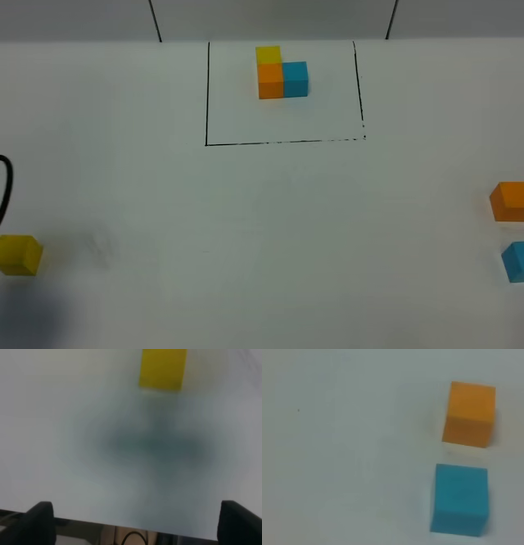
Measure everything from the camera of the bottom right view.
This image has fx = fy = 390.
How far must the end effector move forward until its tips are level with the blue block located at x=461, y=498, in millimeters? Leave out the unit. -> 159
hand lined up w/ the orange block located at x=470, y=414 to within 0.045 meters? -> No
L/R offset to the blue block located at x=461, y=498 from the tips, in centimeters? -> right 6.3
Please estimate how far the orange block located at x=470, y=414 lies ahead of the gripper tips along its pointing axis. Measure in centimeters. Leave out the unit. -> 22.1
